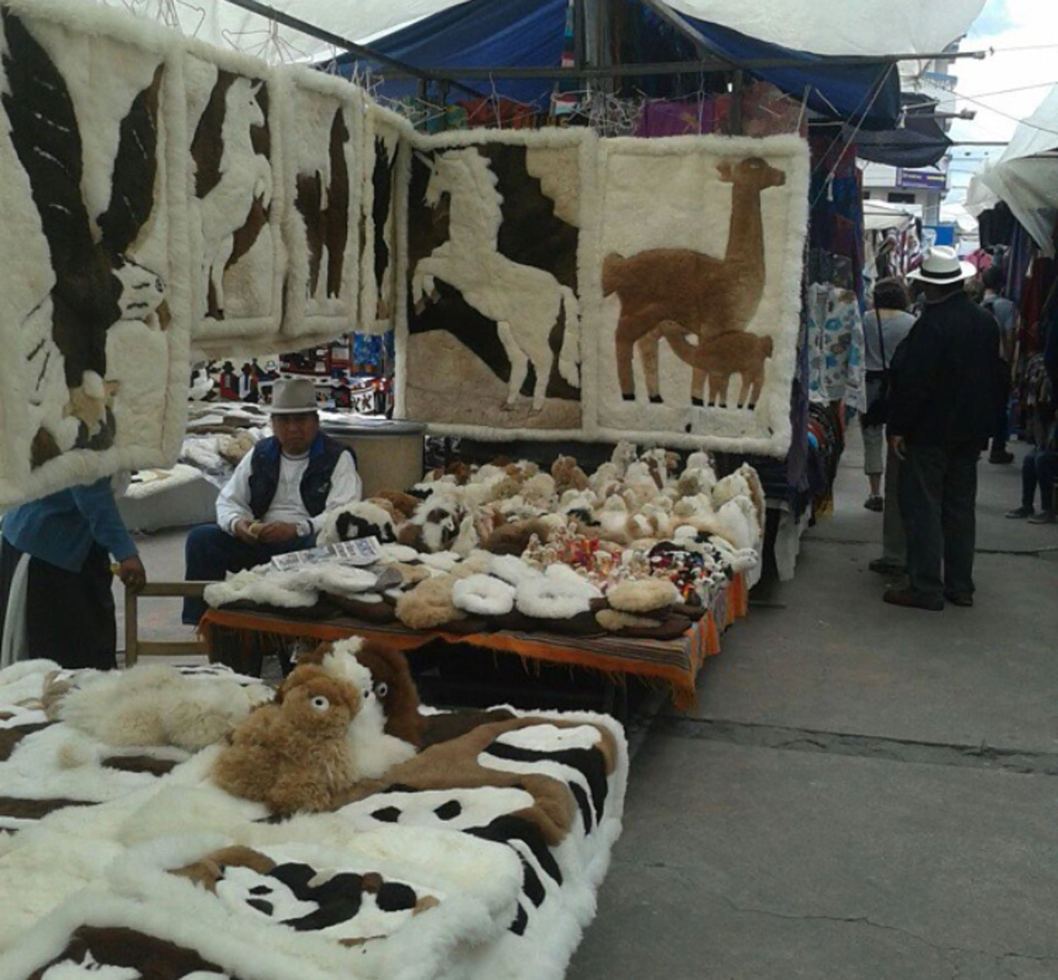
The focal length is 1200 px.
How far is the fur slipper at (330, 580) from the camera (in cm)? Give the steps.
Edge pixels: (293, 572), (376, 580)
Real size parallel to the image plane ~ 28.5 cm
Size in pixels = sqrt((376 - 293)**2 + (580 - 572)**2) = 83 px
Distance from the camera = focal length * real size / size in pixels = 1200 * 28.5 / 83 = 412.0 cm
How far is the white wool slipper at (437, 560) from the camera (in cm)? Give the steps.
Edge pixels: (419, 556), (460, 556)
Real size parallel to the image plane ~ 15.8 cm
Size in pixels = 460 - 419 = 41 px
Distance from the camera = focal length * real size / size in pixels = 1200 * 15.8 / 41 = 462.4 cm
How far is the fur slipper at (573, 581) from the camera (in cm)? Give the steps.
Edge pixels: (549, 565), (598, 598)
Real size parallel to the image plane ~ 20.7 cm
Size in pixels = sqrt((598 - 549)**2 + (598 - 565)**2) = 59 px
Distance from the camera = focal length * real size / size in pixels = 1200 * 20.7 / 59 = 421.0 cm
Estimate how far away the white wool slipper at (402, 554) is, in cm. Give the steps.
Edge pixels: (379, 553), (420, 555)
Real size parallel to the image plane ~ 15.4 cm
Size in pixels = sqrt((420 - 379)**2 + (555 - 553)**2) = 41 px
Distance from the camera = focal length * real size / size in pixels = 1200 * 15.4 / 41 = 450.7 cm
